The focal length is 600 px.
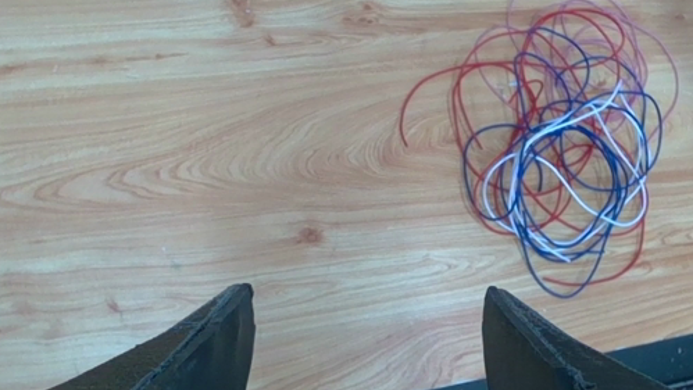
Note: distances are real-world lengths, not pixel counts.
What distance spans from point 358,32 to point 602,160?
8.36 inches

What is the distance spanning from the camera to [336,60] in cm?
43.9

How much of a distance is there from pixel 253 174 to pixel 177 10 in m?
0.126

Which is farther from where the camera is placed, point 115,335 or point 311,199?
point 311,199

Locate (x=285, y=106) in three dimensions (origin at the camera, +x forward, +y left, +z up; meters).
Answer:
(0.424, 0.042, 0.061)

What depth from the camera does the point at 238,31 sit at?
1.410 feet

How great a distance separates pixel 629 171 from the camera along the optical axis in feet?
1.523

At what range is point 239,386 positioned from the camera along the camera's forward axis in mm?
130

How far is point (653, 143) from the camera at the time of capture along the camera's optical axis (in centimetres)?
47.4

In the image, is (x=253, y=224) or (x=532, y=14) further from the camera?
(x=532, y=14)

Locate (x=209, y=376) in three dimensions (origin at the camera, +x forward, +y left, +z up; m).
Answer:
(0.105, 0.024, -0.032)

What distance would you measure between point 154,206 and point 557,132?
0.297 m

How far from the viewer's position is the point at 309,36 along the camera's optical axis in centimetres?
43.9

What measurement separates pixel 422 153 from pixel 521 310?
32.0 centimetres

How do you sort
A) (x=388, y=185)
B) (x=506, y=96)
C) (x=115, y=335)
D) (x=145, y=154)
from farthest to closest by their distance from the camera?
(x=506, y=96)
(x=388, y=185)
(x=145, y=154)
(x=115, y=335)

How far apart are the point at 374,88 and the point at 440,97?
5.1 cm

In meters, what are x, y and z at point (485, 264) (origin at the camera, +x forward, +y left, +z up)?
(0.426, -0.100, -0.050)

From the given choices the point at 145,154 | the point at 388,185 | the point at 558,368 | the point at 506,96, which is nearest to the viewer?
the point at 558,368

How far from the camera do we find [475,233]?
1.409ft

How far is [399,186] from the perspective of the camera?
0.427 m

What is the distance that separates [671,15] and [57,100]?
485 mm

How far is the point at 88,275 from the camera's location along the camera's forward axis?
377 mm

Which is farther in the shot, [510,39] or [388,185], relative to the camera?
[510,39]
